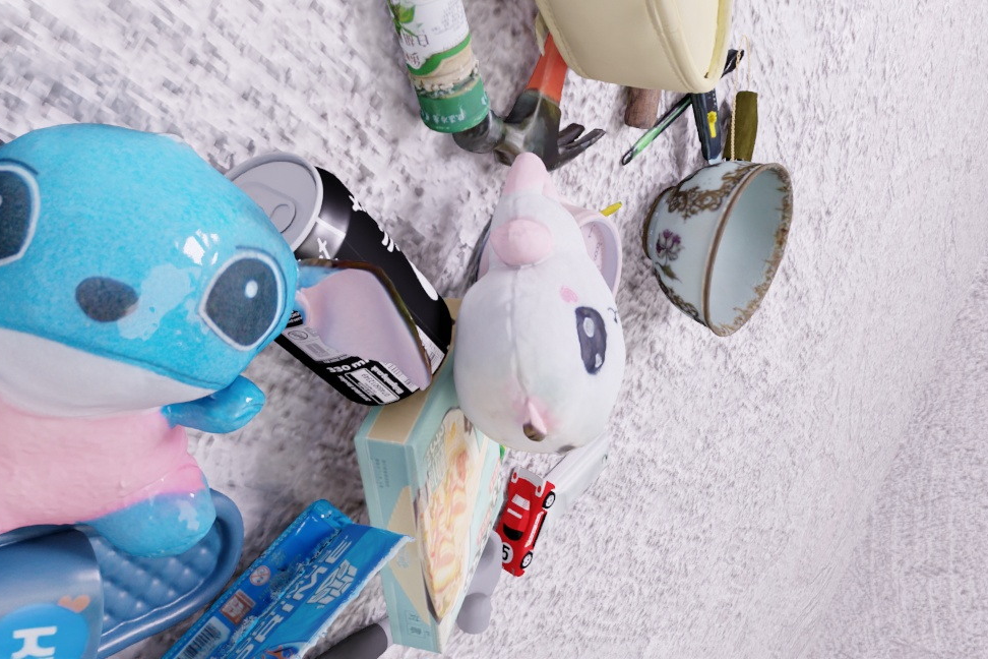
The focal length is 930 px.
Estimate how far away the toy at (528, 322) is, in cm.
56.1
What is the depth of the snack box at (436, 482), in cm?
62.4
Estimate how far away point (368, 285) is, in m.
0.45
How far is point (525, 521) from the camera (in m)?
0.78
